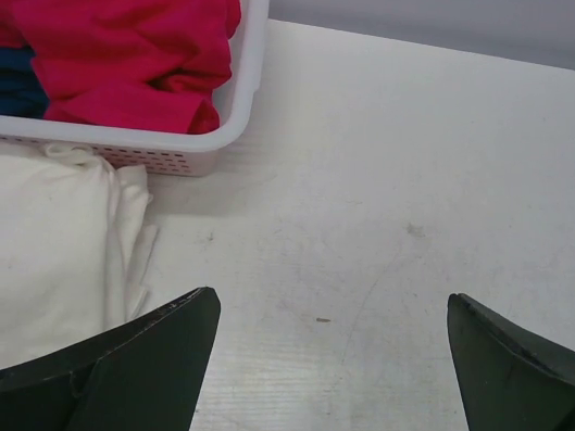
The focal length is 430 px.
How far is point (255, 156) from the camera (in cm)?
42.3
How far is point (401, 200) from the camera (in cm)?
43.6
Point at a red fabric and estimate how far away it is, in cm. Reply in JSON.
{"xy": [132, 56], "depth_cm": 33.2}
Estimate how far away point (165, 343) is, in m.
0.110
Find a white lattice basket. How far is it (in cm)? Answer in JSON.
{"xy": [170, 147], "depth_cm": 29.3}
